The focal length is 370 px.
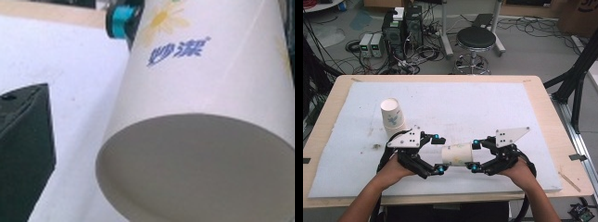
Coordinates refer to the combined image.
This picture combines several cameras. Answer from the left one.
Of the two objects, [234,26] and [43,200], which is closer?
[234,26]

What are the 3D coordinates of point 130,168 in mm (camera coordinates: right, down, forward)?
(-4, 13, 84)

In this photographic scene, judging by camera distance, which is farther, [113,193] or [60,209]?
[60,209]

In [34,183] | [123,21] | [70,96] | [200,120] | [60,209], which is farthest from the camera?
[70,96]

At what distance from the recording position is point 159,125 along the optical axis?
7.6 cm

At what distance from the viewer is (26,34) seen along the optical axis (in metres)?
0.46

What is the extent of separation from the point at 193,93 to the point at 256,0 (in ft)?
0.22

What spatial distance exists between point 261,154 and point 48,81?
32.6cm

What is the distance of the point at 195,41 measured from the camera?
0.09 m

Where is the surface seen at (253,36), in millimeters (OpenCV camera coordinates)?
(29, -20, 98)

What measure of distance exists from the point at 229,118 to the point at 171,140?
1.3cm

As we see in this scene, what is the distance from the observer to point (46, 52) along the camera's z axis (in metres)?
0.43

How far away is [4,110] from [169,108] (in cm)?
4.1

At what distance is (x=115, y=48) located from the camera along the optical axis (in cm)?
45.0

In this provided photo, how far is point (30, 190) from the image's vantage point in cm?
9.1

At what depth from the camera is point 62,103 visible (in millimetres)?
345

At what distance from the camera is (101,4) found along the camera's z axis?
2192 mm
